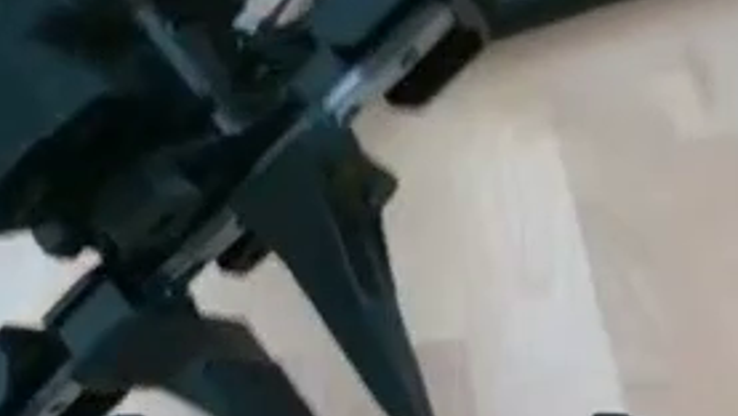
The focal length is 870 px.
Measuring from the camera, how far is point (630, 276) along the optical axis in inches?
12.59

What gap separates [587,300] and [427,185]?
11.2 centimetres

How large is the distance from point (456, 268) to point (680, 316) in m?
0.09

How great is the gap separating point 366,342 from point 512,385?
10.8 cm

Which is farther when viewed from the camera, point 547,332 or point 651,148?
point 651,148

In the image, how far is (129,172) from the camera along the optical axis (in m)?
0.21

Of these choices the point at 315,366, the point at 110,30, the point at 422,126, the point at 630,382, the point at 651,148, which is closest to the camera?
the point at 110,30

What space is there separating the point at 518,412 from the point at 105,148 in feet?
0.54

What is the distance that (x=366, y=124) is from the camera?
466mm

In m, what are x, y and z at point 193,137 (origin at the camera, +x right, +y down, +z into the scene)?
(-0.044, -0.017, 0.214)

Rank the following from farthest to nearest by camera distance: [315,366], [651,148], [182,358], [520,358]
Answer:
1. [651,148]
2. [315,366]
3. [520,358]
4. [182,358]

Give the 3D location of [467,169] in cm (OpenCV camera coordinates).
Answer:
(4.4, -1.7, 40.6)

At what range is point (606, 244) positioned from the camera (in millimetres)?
338

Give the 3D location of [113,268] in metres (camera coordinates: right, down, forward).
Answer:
(-0.068, 0.016, 0.222)

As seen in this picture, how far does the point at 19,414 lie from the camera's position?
0.23m

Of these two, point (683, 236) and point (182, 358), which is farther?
point (683, 236)

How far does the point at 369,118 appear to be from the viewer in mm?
470

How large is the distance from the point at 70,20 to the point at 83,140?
2.6cm

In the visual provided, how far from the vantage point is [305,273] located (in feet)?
0.69

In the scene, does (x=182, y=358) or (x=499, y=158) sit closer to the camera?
(x=182, y=358)

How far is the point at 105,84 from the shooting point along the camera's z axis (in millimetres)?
175

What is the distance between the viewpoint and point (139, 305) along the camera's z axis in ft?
0.71

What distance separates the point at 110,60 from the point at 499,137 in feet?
0.86
